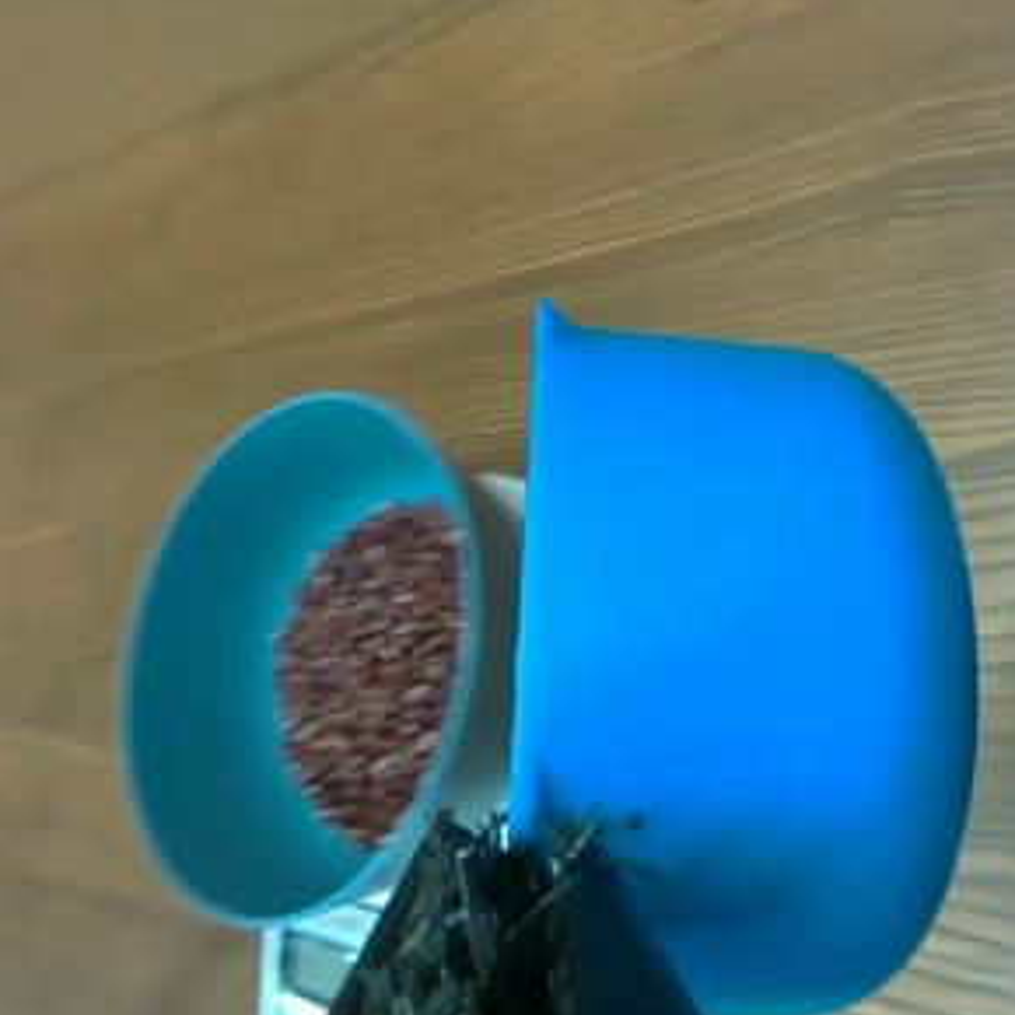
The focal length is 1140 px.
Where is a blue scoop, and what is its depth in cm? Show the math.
Position in the image: (743, 659)
Endpoints: (520, 657), (975, 682)
Size in pixels = sqrt((975 - 520)**2 + (682 - 657)**2) = 456 px
True size ~ 4.5 cm
Depth = focal length * true size / size in pixels = 1140 * 4.5 / 456 = 11.2 cm
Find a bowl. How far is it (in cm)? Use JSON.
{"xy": [330, 456], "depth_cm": 40.6}
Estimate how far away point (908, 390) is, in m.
0.361
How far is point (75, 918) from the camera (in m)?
0.551
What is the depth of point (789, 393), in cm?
12.4
